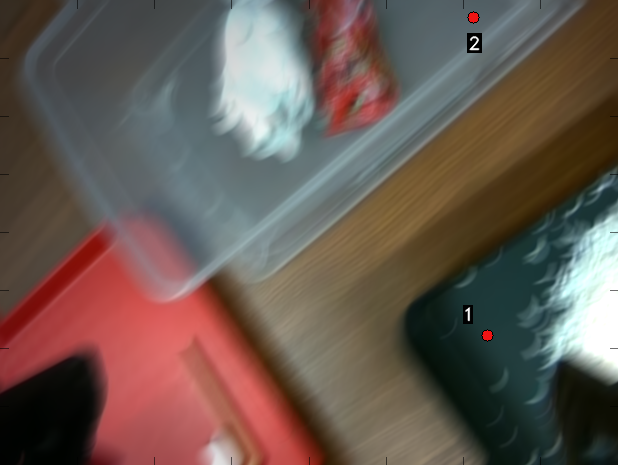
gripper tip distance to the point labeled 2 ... 27.8 cm
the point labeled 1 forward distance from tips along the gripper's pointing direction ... 16.8 cm
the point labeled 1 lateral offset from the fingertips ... Right by 10.5 cm
